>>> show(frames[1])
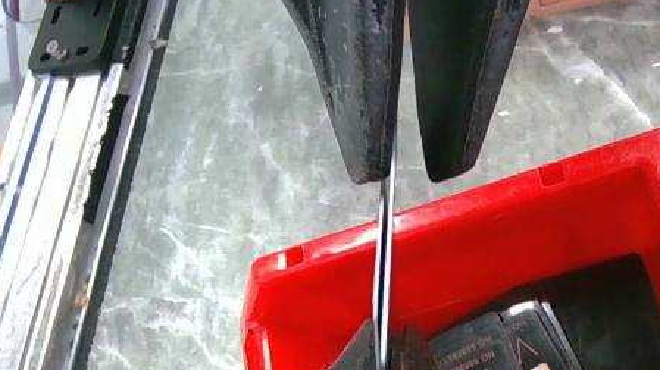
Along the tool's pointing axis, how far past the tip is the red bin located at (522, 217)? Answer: 4.8 cm
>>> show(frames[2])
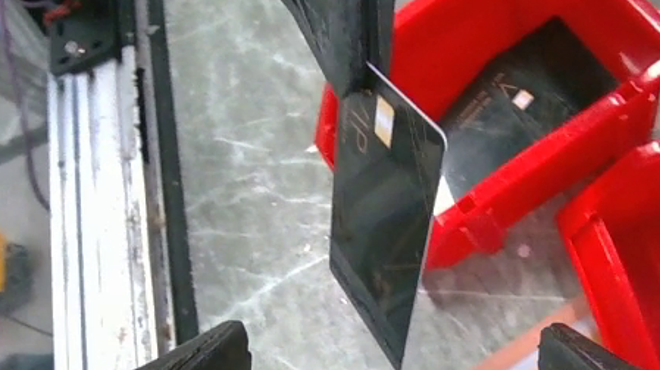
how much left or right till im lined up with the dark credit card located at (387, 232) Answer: left: 0.5 cm
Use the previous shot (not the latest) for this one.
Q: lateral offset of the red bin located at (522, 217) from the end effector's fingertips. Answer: right: 3.7 cm
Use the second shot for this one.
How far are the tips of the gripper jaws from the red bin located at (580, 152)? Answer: 17.3 cm
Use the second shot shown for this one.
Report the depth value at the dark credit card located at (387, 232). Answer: 16.2 cm
